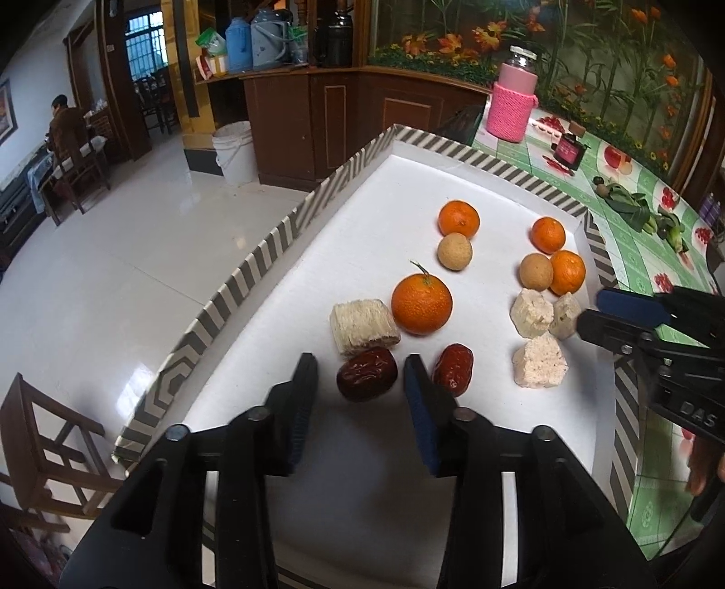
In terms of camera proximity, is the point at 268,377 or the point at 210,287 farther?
the point at 210,287

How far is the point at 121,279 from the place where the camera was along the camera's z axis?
1.13 meters

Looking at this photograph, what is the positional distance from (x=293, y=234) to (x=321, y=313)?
47 millimetres

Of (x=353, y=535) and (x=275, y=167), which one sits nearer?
(x=353, y=535)

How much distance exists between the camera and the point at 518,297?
0.510 feet

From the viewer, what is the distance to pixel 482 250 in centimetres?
19.3

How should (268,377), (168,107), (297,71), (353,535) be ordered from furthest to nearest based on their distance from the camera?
(168,107)
(297,71)
(268,377)
(353,535)

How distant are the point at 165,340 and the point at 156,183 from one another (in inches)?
63.51

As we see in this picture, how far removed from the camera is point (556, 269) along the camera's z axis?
162mm

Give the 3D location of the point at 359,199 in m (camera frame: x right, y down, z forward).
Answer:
(0.000, -0.077, 0.214)

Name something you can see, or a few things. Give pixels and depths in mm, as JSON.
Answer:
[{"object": "white tray", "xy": [253, 267], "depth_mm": 127}, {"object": "ribbed pale block", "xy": [365, 327], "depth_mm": 117}, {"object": "stemmed orange", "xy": [422, 304], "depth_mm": 128}]

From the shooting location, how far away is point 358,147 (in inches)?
54.82

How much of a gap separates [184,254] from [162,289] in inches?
9.15

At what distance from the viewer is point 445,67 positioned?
0.90m

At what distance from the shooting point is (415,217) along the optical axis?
0.21 meters

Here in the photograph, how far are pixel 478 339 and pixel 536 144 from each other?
525mm

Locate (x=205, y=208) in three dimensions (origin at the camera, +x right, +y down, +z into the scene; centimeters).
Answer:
(-94.2, -53.7, 146.8)

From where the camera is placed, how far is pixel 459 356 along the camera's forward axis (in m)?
0.12
